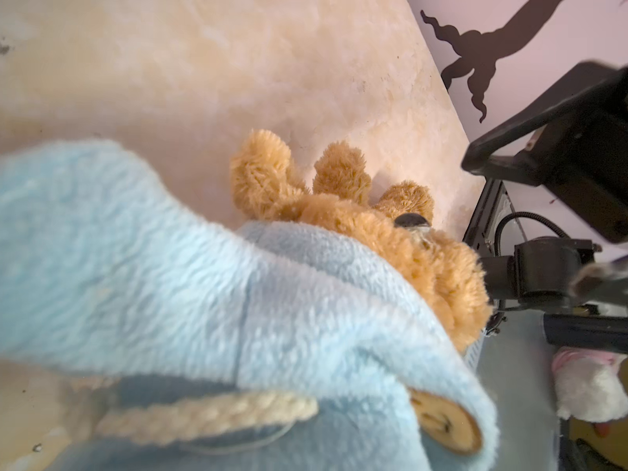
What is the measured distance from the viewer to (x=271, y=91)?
0.848 feet

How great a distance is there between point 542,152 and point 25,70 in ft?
1.018

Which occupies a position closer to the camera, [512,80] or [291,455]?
[291,455]

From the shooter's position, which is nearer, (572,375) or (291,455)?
(291,455)

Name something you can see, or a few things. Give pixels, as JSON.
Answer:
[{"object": "cream cord", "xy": [205, 411]}, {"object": "wooden button", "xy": [443, 422]}]

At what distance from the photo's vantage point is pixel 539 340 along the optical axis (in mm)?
596

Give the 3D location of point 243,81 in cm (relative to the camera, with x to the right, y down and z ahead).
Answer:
(-6.6, -13.4, 24.1)

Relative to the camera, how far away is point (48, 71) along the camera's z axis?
0.162m

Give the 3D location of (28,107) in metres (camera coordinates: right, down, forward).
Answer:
(-0.168, -0.070, 0.155)

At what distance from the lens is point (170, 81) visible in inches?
7.99

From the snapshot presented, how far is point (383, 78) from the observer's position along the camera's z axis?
1.252 ft

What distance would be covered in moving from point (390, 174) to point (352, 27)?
200 millimetres

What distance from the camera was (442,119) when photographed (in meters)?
0.483

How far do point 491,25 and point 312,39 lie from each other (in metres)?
0.409

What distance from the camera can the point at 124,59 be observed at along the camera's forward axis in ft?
0.613

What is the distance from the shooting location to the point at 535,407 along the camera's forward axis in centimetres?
52.7

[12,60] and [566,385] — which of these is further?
[566,385]

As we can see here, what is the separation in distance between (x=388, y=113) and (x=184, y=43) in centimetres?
27.2
